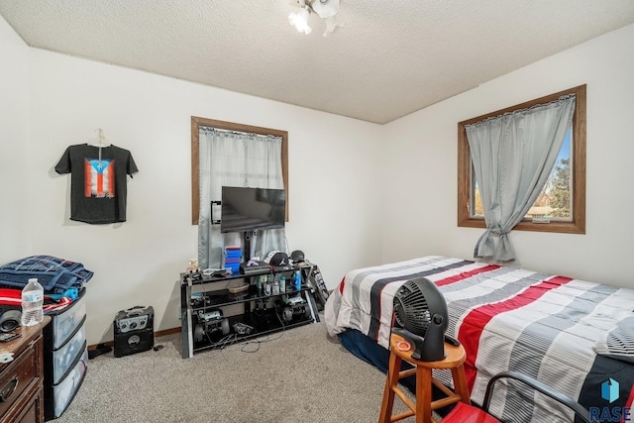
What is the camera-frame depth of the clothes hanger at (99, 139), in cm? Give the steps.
Edge pixels: (87, 143), (110, 143)
True size across the view ≈ 20.9 cm
Apparent size = 110 - 87 = 23 px
Focal length ≈ 260 px
Distance = focal length × true size / apparent size = 260 × 20.9 / 23 = 236.3 cm
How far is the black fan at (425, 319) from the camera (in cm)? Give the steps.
Edge pixels: (425, 277), (425, 361)
True size across the view ≈ 35.3 cm
Apparent size = 361 - 277 = 84 px
Distance = focal length × true size / apparent size = 260 × 35.3 / 84 = 109.3 cm
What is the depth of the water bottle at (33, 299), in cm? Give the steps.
Edge pixels: (32, 278), (32, 326)
True size across the view ≈ 26.7 cm
Apparent size = 326 - 278 = 48 px
Distance = focal length × true size / apparent size = 260 × 26.7 / 48 = 144.6 cm
